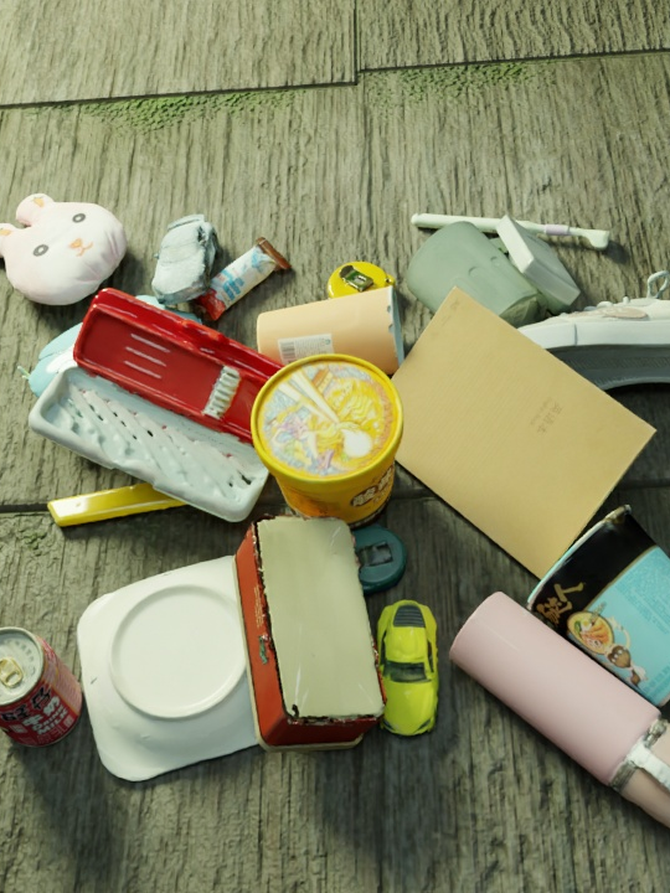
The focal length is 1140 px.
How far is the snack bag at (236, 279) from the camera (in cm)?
108.5
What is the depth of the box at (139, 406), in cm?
96.9
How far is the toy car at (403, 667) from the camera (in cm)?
86.6
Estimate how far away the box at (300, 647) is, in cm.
85.2
